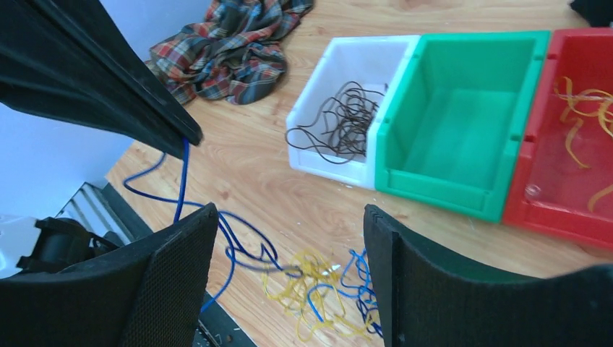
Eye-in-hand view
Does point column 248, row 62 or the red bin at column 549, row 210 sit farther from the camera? point column 248, row 62
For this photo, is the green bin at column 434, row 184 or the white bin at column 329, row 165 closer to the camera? green bin
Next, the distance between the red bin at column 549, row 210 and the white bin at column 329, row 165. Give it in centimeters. 21.1
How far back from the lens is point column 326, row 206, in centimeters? 39.1
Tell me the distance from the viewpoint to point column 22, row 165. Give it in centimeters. 59.6
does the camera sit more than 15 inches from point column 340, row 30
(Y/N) Y
